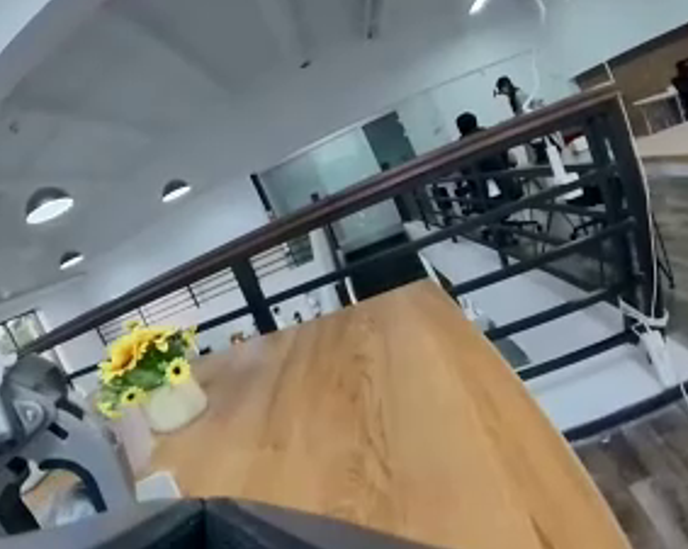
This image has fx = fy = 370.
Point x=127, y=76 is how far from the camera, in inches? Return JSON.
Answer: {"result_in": 147.2}
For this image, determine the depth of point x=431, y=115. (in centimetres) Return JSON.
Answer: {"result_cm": 620.8}
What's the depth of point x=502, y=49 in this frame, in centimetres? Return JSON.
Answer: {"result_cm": 592.6}
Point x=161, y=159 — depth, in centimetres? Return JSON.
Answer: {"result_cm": 593.4}
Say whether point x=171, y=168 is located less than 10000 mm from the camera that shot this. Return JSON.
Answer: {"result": true}
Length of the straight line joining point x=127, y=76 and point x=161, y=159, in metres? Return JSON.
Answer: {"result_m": 2.328}
